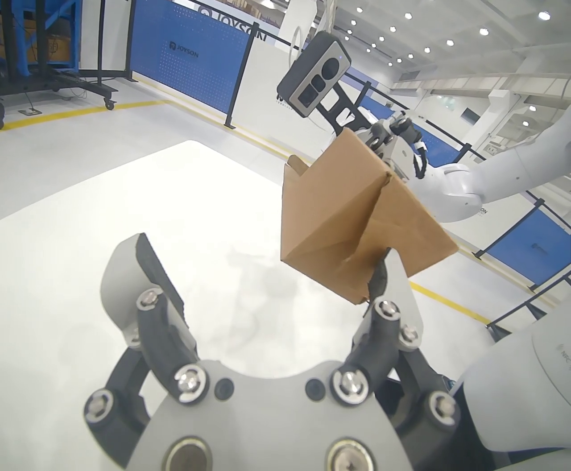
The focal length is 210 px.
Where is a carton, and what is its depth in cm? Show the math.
Location: (357, 214)
Edges: (296, 269), (401, 180)
Apparent span = sqrt((401 - 296)^2 + (269 - 180)^2) = 138 px
Real span: about 8.0 cm
Distance from the camera = focal length * real span / apparent span = 210 * 8.0 / 138 = 12.2 cm
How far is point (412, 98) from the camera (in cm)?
465.3
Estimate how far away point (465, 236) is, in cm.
318.9
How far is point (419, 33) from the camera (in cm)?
412.9
